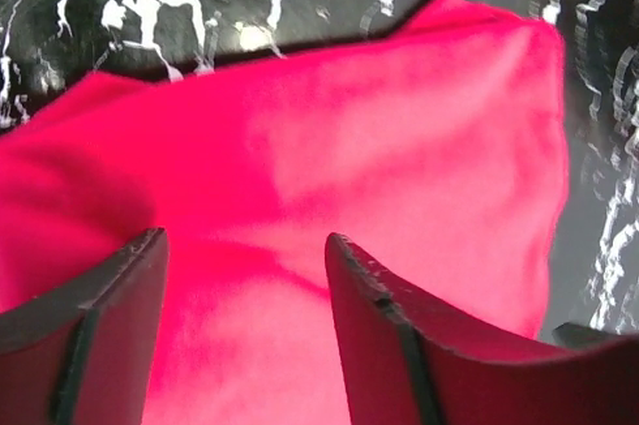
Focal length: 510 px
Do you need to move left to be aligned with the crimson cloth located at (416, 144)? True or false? False.
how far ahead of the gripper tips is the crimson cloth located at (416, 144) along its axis 5.7 cm.
